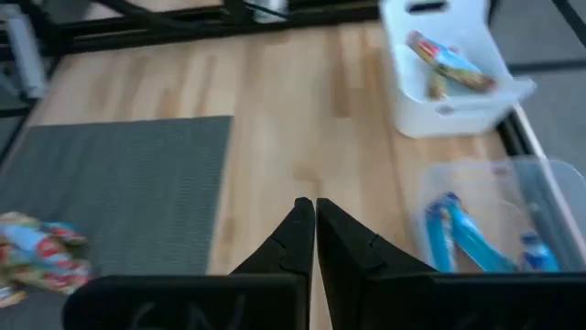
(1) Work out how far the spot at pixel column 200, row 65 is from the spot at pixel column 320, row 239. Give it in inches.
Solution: roughly 19.5 inches
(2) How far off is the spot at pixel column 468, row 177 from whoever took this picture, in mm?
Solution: roughly 357 millimetres
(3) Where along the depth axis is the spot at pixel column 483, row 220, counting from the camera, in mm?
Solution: roughly 326 millimetres
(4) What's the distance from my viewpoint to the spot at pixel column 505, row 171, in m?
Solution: roughly 0.353 metres
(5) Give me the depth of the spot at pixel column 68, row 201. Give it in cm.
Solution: roughly 41.3 centimetres
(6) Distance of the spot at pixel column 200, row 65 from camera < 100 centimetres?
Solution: yes
